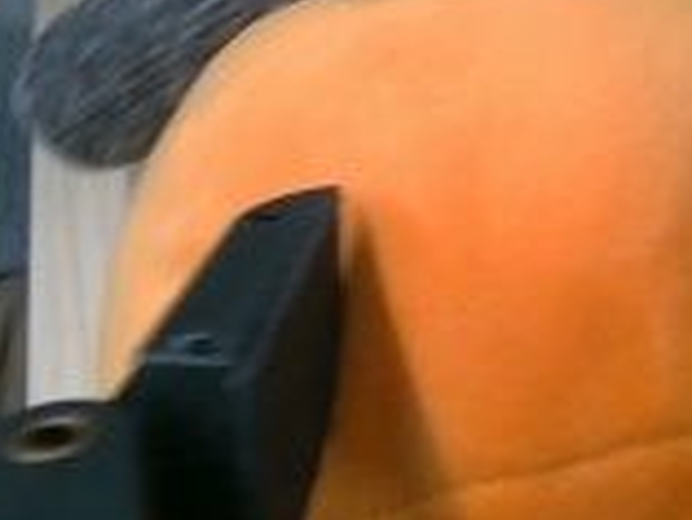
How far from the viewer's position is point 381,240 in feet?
0.331

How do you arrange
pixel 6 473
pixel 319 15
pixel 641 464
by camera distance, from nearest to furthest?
pixel 6 473 < pixel 641 464 < pixel 319 15

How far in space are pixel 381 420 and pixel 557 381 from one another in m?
0.018

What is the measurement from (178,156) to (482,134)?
0.042 meters

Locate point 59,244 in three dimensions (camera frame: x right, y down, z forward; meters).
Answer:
(-0.071, -0.005, 0.256)

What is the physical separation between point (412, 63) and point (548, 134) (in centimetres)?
2.3

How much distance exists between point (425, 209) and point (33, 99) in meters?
0.118

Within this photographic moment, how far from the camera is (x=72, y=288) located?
24.7cm

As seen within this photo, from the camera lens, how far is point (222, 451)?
0.236 ft

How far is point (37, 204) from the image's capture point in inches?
10.47

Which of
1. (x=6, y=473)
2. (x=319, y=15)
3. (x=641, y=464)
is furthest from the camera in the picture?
(x=319, y=15)

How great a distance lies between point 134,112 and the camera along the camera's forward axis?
18.7cm

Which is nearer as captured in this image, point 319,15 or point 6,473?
point 6,473

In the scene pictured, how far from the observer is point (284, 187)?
11.2 cm

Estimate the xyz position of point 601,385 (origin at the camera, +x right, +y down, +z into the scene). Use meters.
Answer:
(0.025, 0.012, 0.091)

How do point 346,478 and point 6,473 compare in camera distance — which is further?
point 346,478

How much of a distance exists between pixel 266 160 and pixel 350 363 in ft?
0.100

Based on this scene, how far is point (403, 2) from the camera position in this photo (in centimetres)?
13.5

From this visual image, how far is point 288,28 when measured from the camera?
0.478 feet

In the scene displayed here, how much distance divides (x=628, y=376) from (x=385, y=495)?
0.086 feet

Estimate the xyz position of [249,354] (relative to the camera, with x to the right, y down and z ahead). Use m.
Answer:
(-0.007, 0.007, 0.073)

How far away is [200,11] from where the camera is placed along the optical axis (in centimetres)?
16.9
